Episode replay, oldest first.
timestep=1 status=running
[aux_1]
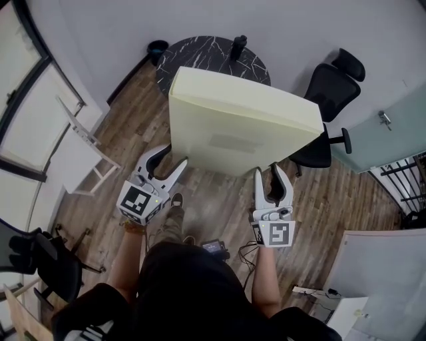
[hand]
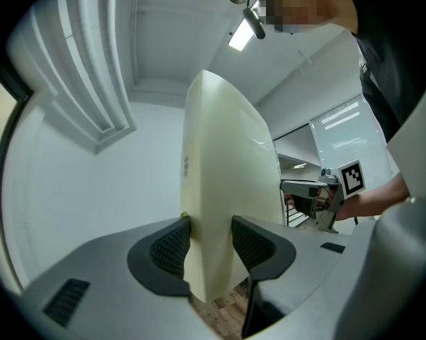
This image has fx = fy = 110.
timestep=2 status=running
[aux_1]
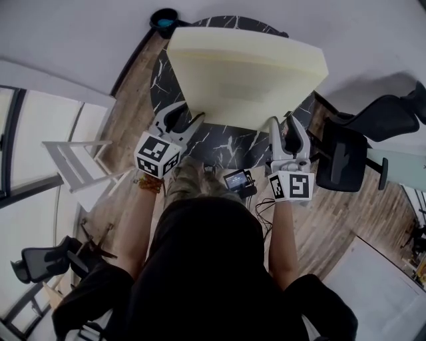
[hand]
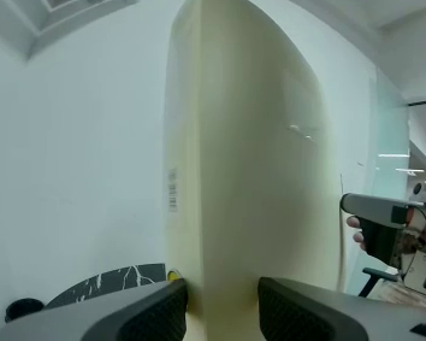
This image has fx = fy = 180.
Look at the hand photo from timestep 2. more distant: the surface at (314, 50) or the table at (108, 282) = the surface at (314, 50)
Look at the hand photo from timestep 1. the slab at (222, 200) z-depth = 0.12 m
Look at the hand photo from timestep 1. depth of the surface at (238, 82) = 2.08 m
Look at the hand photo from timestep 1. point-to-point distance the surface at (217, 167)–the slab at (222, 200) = 0.04 m
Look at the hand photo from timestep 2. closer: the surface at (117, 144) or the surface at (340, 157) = the surface at (117, 144)
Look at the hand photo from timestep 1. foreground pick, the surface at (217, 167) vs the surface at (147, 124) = the surface at (217, 167)
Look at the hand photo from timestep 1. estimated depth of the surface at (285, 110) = 2.20 m
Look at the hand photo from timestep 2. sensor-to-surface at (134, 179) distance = 0.86 m
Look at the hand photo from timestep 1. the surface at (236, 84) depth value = 2.12 m
